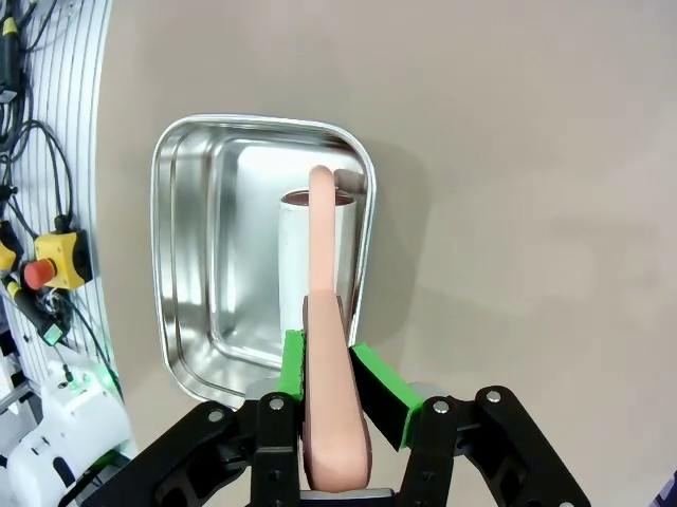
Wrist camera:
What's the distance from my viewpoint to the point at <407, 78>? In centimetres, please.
The depth is 21.0 centimetres.
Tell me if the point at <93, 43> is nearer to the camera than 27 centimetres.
No.
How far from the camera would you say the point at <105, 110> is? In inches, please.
About 10.2 inches.
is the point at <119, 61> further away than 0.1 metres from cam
Yes.
